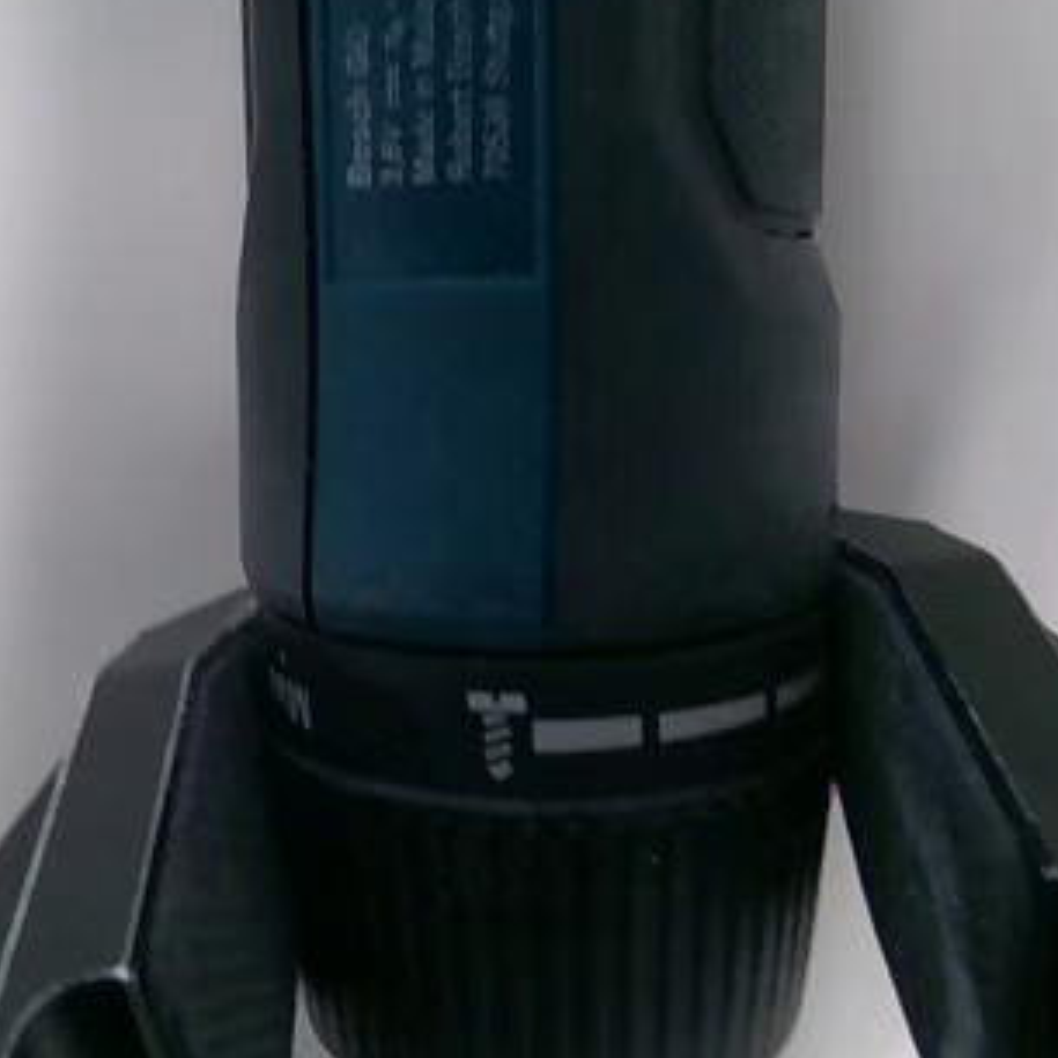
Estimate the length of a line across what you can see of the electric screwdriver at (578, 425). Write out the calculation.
Actual span ≈ 3.5 cm
Edge pixels: (244, 429), (834, 423)
Span in pixels = sqrt((834 - 244)^2 + (429 - 423)^2) = 590 px
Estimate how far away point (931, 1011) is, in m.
0.07
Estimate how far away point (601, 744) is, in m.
0.07
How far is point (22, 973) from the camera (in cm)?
6.1
